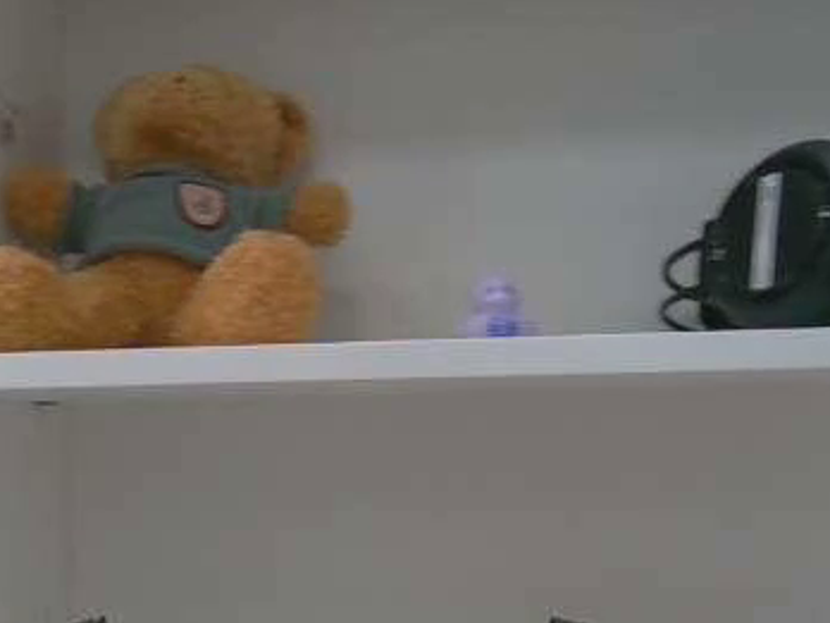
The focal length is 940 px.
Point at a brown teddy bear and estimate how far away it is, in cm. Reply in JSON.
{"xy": [191, 242], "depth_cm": 56.6}
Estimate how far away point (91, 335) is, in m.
0.509
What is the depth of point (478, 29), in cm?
66.7
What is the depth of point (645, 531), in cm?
64.6
